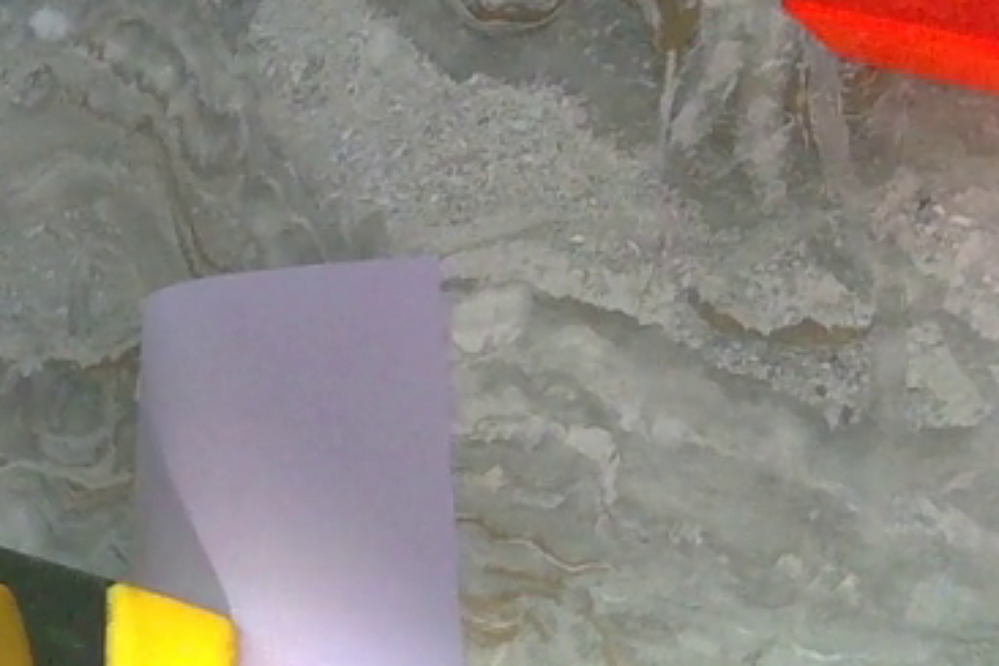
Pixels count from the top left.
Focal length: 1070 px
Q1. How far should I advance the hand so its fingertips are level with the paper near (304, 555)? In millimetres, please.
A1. 147

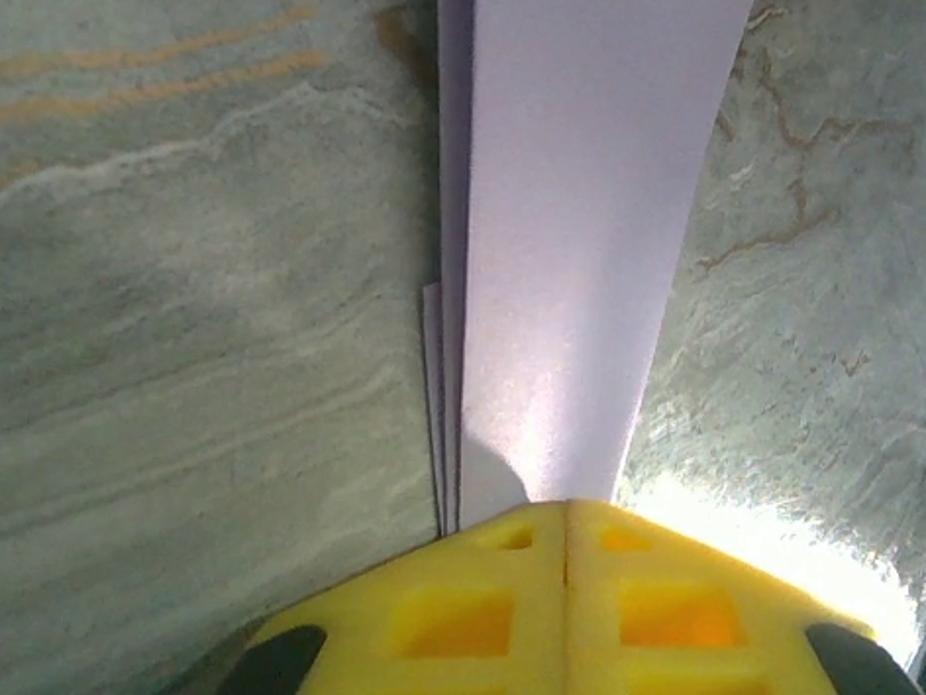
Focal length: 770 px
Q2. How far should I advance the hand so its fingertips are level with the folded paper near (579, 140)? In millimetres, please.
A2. 14

